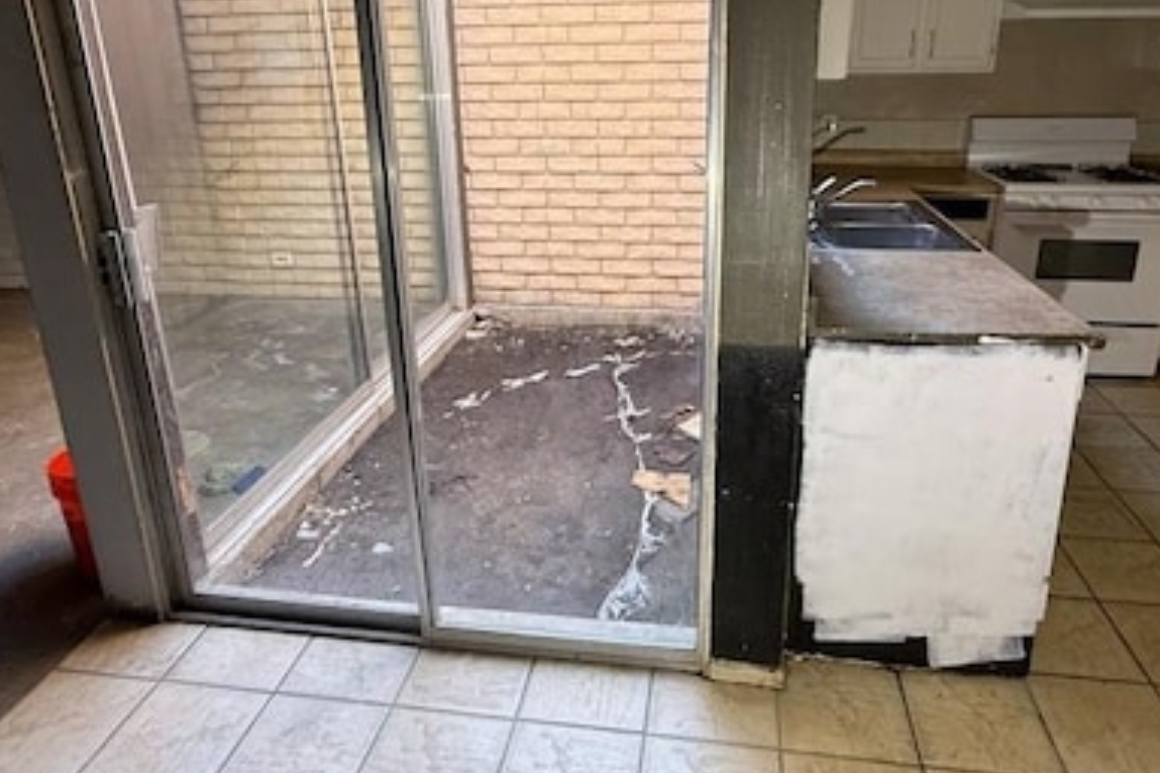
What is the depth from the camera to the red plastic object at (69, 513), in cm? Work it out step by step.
Edges: (60, 446), (90, 581)
Real span across the line of sight ≈ 37.8 cm
Span in pixels = √((90 - 60)² + (581 - 446)²) = 138 px
Focal length ≈ 780 px
Distance from the camera = focal length × real span / span in pixels = 780 × 37.8 / 138 = 213.7 cm
